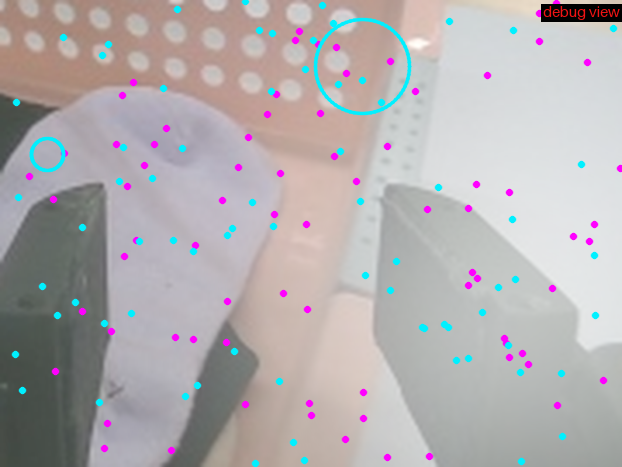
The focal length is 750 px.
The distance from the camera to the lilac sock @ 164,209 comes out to 23.5 centimetres.
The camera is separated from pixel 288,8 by 25.2 centimetres.
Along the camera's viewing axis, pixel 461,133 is 30.4 centimetres out.
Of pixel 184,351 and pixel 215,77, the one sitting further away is pixel 215,77.
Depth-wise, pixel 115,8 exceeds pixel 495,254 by 17.9 centimetres.
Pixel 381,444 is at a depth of 21.0 centimetres.
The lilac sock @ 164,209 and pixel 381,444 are 9.5 centimetres apart.
